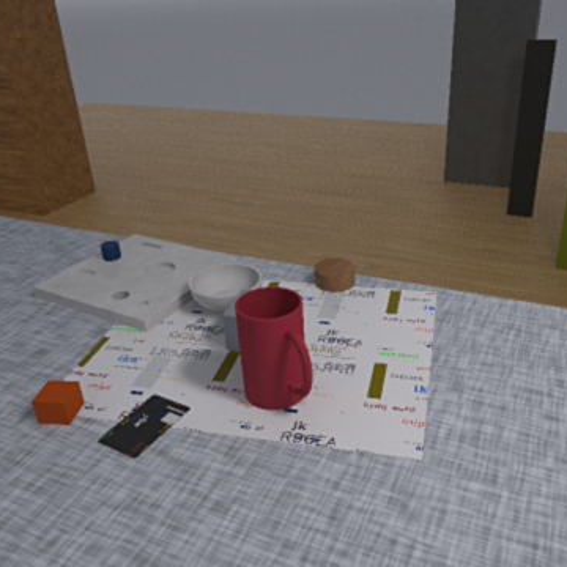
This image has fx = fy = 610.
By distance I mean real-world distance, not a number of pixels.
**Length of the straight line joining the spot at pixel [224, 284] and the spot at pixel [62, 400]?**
Roughly 30.8 centimetres.

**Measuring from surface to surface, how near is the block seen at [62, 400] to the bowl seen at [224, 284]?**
Roughly 19.9 centimetres.

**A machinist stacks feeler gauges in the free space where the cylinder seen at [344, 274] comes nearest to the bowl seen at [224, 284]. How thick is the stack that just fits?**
Roughly 8.2 centimetres.

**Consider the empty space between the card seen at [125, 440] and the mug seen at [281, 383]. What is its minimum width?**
Roughly 6.1 centimetres.

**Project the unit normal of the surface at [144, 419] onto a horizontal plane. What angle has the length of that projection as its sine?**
Roughly 0 degrees.

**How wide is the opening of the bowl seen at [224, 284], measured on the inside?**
Roughly 9.3 centimetres.

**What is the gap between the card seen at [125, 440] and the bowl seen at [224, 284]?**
Roughly 16.0 centimetres.

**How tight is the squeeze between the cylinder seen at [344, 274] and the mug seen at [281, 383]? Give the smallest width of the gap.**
Roughly 19.7 centimetres.

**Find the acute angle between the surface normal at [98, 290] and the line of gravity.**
Roughly 0 degrees.

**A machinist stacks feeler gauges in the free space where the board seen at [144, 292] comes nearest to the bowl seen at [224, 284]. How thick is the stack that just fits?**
Roughly 1.0 centimetres.

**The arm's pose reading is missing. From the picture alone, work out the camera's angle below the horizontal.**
Roughly 28 degrees.

